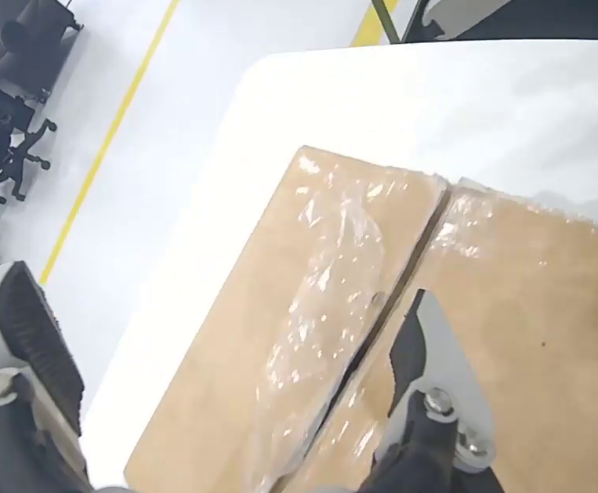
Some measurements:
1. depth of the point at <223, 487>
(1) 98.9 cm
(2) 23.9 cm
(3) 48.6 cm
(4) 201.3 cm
(2)
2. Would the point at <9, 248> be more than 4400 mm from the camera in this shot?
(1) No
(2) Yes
(1)
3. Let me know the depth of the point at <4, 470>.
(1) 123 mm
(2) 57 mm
(2)
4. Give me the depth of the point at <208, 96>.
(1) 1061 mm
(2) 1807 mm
(2)
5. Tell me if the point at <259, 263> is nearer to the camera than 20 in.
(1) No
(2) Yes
(2)
